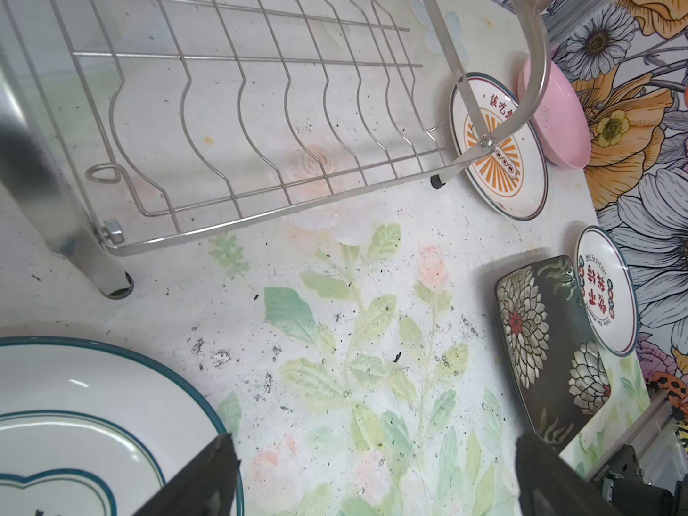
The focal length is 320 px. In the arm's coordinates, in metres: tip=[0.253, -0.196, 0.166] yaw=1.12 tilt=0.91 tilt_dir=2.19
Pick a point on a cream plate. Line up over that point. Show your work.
Cream plate: at (70, 425)
Where the gripper would land: (256, 412)
Gap right in the image ≈ -0.095 m
Gap up in the image ≈ -0.001 m
Image right, in the arm's axes = (cos(yaw), sin(yaw)) = (cos(1.12), sin(1.12)) = (0.436, 0.900)
Image up, in the arm's axes = (-sin(yaw), cos(yaw)) = (-0.900, 0.436)
Move = gap right × image right + gap up × image up = -0.095 × (0.436, 0.900) + (-0.001) × (-0.900, 0.436) = (-0.041, -0.086) m
Goal = tip + move = (0.253, -0.196) + (-0.041, -0.086) = (0.212, -0.282) m
Length of the move = √((-0.041)² + (-0.086)²) = 0.095 m
Lined up to begin with (within 0.02 m)? 0.095 ≥ 0.02, so no
